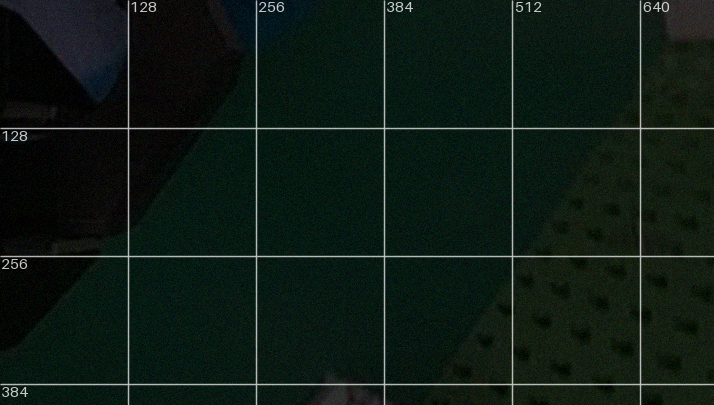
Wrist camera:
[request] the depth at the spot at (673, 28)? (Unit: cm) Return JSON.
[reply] {"result_cm": 137.3}
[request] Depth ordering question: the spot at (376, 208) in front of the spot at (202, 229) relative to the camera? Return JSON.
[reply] {"result": false}
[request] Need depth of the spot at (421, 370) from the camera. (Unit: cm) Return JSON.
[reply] {"result_cm": 74.5}
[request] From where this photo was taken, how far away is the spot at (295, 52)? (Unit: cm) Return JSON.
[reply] {"result_cm": 54.2}
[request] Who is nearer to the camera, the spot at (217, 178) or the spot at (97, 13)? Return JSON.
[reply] {"result": "spot at (97, 13)"}
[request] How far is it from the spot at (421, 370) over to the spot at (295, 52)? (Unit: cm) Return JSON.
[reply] {"result_cm": 39.7}
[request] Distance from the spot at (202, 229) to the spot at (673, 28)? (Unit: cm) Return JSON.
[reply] {"result_cm": 124.5}
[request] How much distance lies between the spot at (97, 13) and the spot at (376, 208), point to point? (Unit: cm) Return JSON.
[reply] {"result_cm": 32.9}
